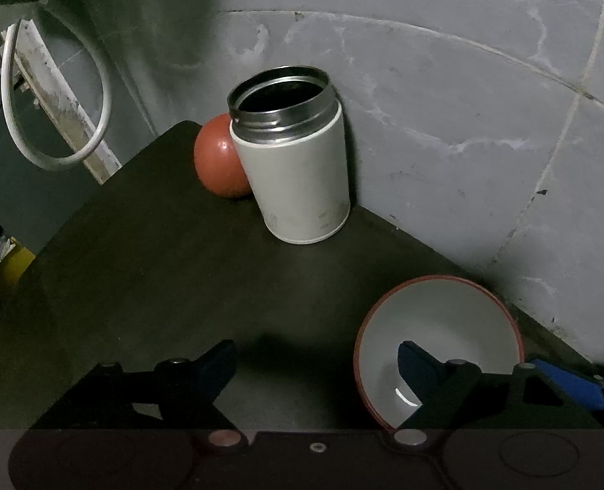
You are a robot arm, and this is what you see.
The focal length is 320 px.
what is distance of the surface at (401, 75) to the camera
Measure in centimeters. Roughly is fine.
14
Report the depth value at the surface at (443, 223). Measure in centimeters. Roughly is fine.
20
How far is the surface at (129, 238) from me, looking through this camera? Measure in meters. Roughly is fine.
0.28
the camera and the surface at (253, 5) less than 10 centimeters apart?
No.
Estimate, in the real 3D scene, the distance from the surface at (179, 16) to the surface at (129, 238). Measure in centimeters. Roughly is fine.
22
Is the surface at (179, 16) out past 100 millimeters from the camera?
Yes.
